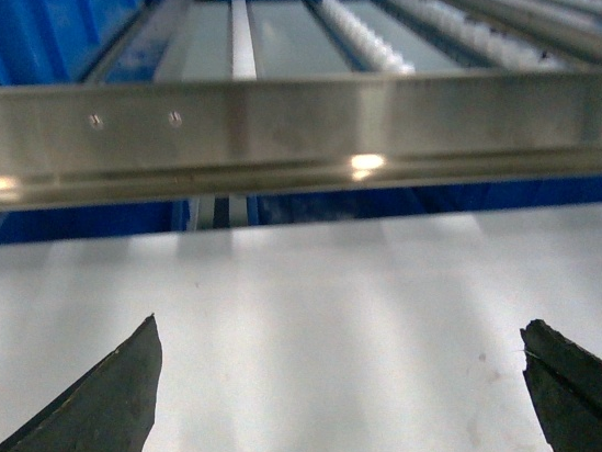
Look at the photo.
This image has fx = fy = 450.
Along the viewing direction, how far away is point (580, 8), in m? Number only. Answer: 0.80
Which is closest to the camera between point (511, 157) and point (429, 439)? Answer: point (429, 439)
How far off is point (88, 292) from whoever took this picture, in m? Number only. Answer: 0.39
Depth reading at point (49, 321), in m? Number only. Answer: 0.37
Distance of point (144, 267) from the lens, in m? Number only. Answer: 0.42
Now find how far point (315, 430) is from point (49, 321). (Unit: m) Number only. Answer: 0.24
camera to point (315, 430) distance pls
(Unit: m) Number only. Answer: 0.31
